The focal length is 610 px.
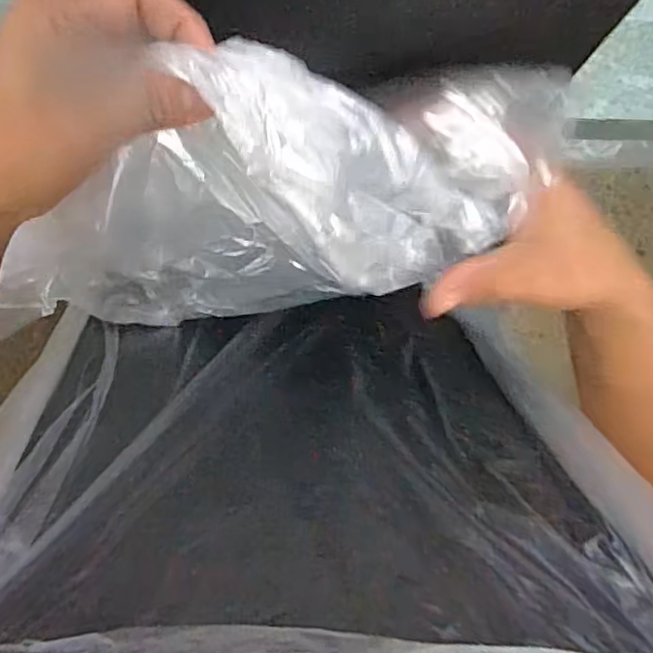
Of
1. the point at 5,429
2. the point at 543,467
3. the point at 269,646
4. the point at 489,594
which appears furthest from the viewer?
the point at 543,467

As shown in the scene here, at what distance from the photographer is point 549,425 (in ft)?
1.071

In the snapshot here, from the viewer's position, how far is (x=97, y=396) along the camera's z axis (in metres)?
0.302

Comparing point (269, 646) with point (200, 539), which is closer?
point (269, 646)

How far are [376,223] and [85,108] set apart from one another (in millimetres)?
110

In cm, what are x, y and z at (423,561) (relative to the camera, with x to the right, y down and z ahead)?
(3.3, 8.4, 25.1)

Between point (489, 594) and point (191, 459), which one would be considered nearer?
point (489, 594)

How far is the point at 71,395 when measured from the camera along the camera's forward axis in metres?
0.299

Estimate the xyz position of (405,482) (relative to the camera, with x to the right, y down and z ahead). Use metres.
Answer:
(0.031, 0.063, 0.284)

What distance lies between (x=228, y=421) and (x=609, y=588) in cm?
16.4

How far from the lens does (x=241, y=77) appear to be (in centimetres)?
18.4

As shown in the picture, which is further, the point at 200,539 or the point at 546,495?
the point at 546,495

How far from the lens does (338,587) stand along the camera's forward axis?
0.237 metres

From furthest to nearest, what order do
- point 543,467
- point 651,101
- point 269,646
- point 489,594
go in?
point 651,101, point 543,467, point 489,594, point 269,646

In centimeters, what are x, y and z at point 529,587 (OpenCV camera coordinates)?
(7.1, 9.1, 25.0)

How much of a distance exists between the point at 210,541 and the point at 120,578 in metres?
0.035

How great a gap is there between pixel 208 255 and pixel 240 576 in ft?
0.429

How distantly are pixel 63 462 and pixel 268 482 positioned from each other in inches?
3.42

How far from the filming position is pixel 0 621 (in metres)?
0.200

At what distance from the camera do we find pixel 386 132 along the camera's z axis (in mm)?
174

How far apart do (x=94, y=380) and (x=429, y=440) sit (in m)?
0.169

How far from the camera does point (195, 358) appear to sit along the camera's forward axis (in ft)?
1.116

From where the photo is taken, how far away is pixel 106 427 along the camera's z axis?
28.5 cm
